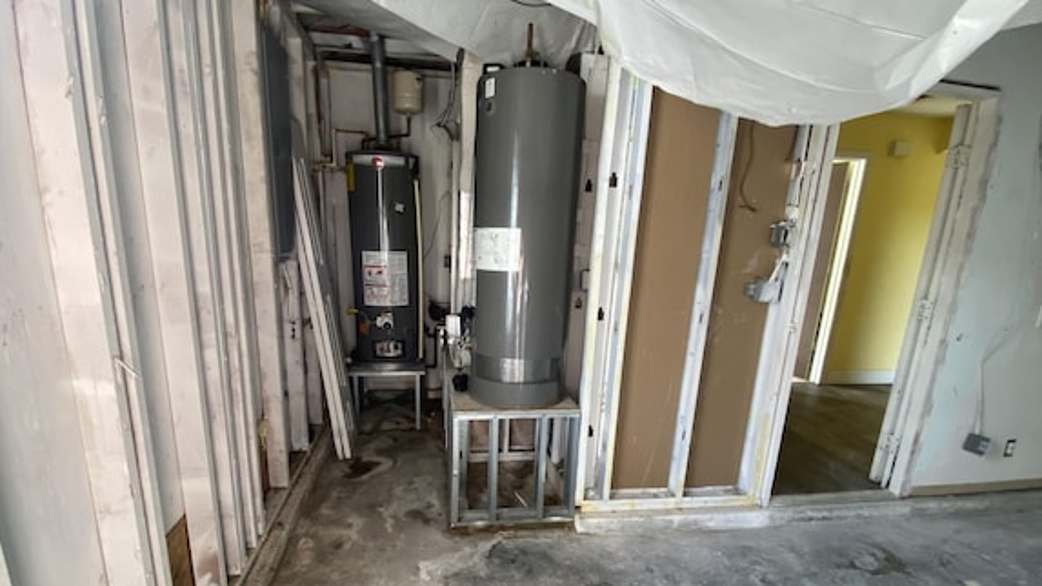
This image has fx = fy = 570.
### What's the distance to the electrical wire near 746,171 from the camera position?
The electrical wire near 746,171 has a depth from the camera of 246.9cm.

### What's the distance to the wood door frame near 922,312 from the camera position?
The wood door frame near 922,312 has a depth from the camera of 288.5cm.

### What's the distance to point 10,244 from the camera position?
Point 10,244 has a depth from the camera of 129.9cm.

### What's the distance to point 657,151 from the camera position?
Point 657,151 has a depth from the camera of 238.1cm.

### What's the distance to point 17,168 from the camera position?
Point 17,168 has a depth from the camera of 131.1cm.

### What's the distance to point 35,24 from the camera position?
Point 35,24 has a depth from the camera of 130.2cm.

